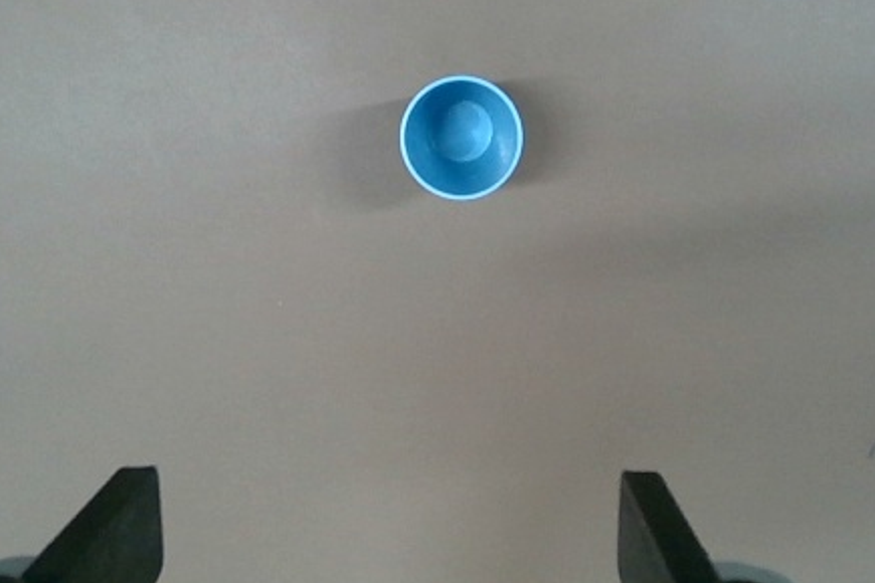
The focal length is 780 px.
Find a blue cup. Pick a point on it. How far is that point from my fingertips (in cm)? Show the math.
Where the fingertips would meet: at (389, 518), depth ≈ 16.4 cm
Blue cup: at (461, 125), depth ≈ 58.3 cm
Forward = object depth - fingertip depth = 58.3 - 16.4 = 41.9 cm
Right of the fingertips ≈ 2.7 cm
Down from the fingertips ≈ -13.6 cm
Straight-line distance = sqrt(forward^2 + right^2 + down^2) = sqrt(41.9^2 + 2.7^2 + (-13.6)^2) = 44.1 cm
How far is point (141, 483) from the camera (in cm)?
14.2
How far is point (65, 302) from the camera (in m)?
0.618
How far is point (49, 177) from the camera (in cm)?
60.3
